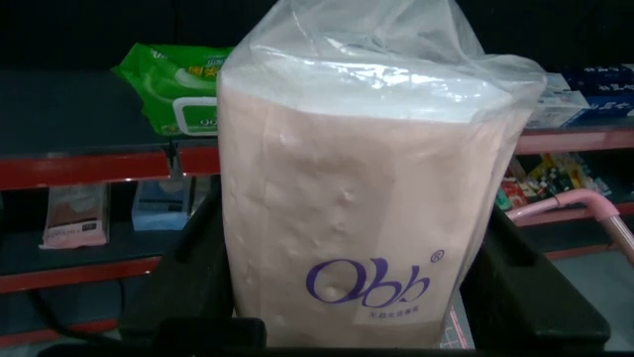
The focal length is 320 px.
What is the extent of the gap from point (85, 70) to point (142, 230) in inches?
15.95

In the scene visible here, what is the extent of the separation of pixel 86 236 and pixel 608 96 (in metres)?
1.023

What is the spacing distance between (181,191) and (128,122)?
1.228 feet

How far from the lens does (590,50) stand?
83.5 cm

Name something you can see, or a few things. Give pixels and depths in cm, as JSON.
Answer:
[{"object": "pink cart handle", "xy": [593, 199], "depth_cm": 53.6}]

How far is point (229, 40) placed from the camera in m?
0.540

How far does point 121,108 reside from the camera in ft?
1.429

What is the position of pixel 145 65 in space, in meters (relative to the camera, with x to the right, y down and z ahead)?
(-0.176, -0.118, 0.340)

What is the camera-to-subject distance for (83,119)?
0.417 metres

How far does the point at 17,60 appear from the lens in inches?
17.92

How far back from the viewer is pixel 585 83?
54.6cm

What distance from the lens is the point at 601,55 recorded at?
2.773ft

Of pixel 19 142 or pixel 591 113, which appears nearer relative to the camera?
pixel 19 142

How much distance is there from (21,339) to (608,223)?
1.458 metres

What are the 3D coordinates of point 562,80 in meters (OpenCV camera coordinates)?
(0.404, -0.160, 0.529)

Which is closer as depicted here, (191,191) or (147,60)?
(147,60)

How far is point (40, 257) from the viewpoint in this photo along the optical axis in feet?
2.283

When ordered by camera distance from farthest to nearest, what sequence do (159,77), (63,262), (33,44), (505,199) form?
(505,199)
(63,262)
(33,44)
(159,77)
